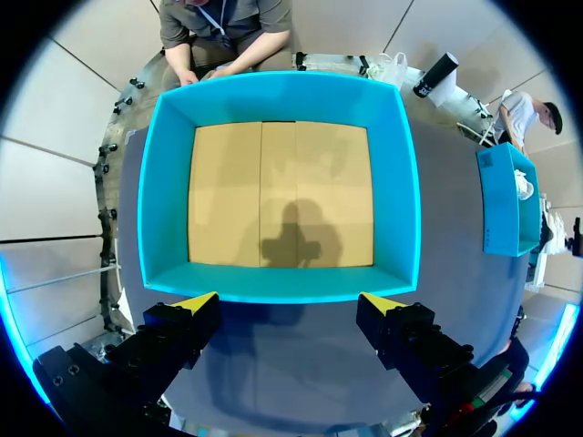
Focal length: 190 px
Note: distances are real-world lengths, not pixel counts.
Between the spot at pixel (257, 144) and the spot at pixel (197, 170), the distance is 12.9 centimeters.
distance from the spot at pixel (331, 244) to the spot at pixel (394, 269) is roughly 12.5 centimeters
Looking through the camera, the spot at pixel (331, 244) is about 34.2 centimeters away.
The distance separating the spot at pixel (307, 325) and the spot at pixel (401, 289) is roughly 21.2 centimeters.
In this image, the depth of the spot at pixel (401, 289) is roughly 20.4 centimeters.
The z-distance from the camera to the spot at pixel (394, 269) is 25.8 centimeters.
From the lens, the spot at pixel (307, 325) is about 34.4 centimeters away.
The distance between the lens and the spot at pixel (197, 170) is 33.9 centimeters.
